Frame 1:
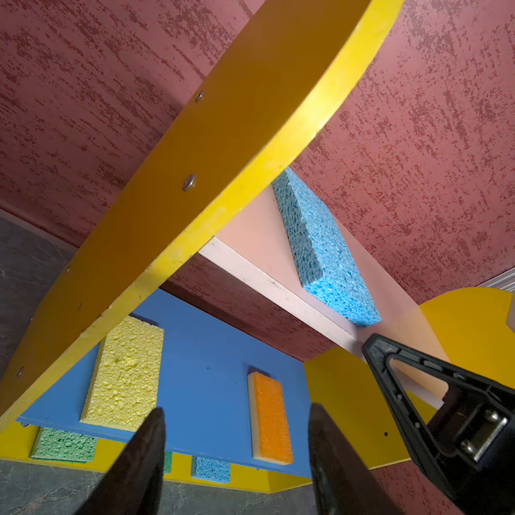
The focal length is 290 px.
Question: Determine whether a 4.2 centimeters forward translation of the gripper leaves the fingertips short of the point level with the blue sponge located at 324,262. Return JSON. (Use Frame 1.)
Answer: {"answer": true}

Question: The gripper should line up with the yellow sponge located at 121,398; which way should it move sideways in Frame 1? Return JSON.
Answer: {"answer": "left"}

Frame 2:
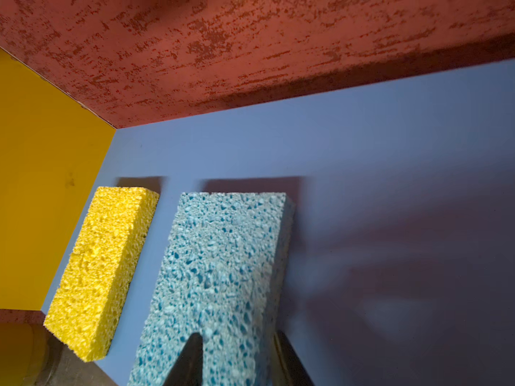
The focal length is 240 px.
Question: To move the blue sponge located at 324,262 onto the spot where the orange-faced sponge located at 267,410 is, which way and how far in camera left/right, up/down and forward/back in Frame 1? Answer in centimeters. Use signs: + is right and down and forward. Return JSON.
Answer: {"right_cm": -0.6, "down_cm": 22.4, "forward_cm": 27.7}

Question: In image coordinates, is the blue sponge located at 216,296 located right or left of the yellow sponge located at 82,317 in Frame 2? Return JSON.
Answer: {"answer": "right"}

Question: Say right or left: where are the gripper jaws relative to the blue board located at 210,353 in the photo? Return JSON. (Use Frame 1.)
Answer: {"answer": "right"}

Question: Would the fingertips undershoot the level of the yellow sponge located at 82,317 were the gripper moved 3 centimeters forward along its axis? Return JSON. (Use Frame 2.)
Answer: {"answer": true}

